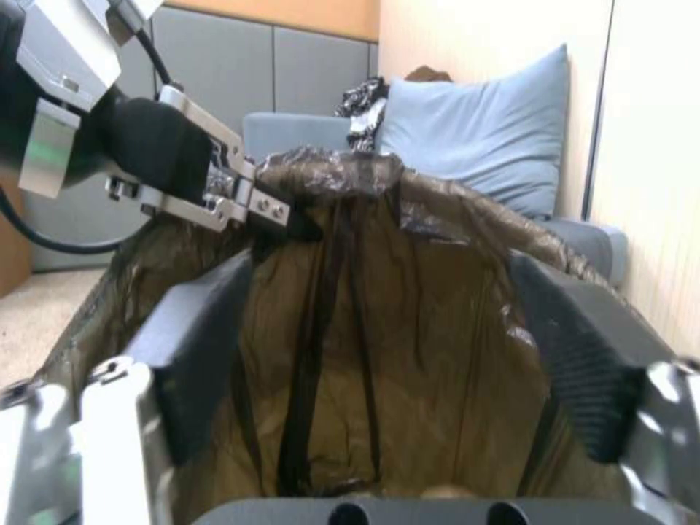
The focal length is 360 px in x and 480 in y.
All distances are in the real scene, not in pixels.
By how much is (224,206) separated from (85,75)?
0.213ft

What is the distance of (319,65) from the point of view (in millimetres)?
1863

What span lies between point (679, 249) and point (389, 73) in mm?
1398

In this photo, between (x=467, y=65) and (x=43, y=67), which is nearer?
(x=43, y=67)

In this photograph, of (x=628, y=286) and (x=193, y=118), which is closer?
(x=193, y=118)

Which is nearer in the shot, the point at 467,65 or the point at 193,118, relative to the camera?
the point at 193,118

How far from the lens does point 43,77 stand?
0.436 ft

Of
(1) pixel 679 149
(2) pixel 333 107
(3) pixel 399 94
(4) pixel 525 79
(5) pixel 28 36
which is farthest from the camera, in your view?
(2) pixel 333 107

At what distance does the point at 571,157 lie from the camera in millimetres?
1051

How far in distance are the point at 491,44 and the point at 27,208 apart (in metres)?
1.865

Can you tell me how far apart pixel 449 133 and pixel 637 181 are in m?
0.512

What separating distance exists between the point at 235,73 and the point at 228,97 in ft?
0.297

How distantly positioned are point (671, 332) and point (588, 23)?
650mm

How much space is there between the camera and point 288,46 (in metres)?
1.773

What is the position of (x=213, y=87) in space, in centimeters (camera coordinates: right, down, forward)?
(-65.1, -62.5, 166.6)

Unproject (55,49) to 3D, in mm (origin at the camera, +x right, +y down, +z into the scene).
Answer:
(-112, -61, 134)

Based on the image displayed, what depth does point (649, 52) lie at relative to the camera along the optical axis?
864 mm

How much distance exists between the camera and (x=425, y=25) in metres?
1.588

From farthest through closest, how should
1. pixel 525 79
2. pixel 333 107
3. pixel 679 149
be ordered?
pixel 333 107
pixel 525 79
pixel 679 149

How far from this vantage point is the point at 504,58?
1.232m

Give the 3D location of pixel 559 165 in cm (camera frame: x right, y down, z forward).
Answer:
(59.8, -21.6, 102.1)

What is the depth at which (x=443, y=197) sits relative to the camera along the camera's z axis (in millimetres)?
187

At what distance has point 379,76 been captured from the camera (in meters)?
1.982
